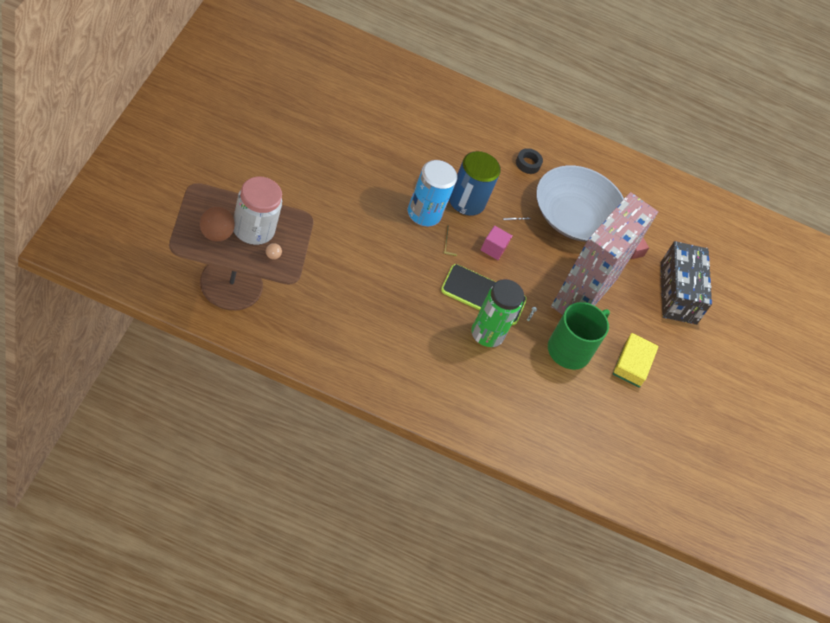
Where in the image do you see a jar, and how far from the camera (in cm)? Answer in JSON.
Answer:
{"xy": [258, 210], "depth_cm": 217.9}

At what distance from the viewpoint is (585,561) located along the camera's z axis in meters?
3.34

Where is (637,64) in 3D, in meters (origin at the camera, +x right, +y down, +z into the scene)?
(0.720, -0.798, 4.407)

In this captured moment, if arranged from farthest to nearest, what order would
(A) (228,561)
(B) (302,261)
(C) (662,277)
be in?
(A) (228,561) > (C) (662,277) > (B) (302,261)

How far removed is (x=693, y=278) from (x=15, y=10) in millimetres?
1324

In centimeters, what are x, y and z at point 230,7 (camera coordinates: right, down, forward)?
(-37.5, -61.7, 276.9)

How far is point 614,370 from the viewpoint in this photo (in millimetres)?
2468

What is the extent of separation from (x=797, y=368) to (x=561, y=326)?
506 mm

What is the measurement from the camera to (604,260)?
2.37 meters

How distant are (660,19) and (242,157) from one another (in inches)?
94.83

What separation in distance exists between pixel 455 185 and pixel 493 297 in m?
0.32

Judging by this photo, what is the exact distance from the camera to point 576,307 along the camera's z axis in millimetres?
2435

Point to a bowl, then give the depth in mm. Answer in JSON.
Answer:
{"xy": [577, 200], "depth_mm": 2689}

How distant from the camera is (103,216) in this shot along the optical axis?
2404 millimetres

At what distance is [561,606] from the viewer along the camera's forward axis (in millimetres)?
3252

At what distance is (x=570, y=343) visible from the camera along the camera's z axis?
2402 millimetres

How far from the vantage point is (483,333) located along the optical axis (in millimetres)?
2410

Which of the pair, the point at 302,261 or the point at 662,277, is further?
the point at 662,277

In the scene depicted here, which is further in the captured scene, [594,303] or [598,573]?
[598,573]
